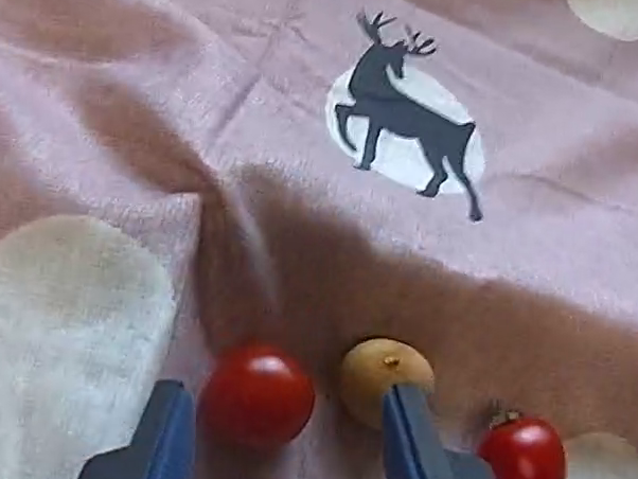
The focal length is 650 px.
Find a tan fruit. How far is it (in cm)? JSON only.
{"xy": [376, 366], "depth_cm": 16.9}
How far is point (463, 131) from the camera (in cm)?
25.5
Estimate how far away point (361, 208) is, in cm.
17.9
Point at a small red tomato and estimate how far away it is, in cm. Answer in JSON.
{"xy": [258, 394], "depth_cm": 15.5}
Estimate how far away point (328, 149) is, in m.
0.21
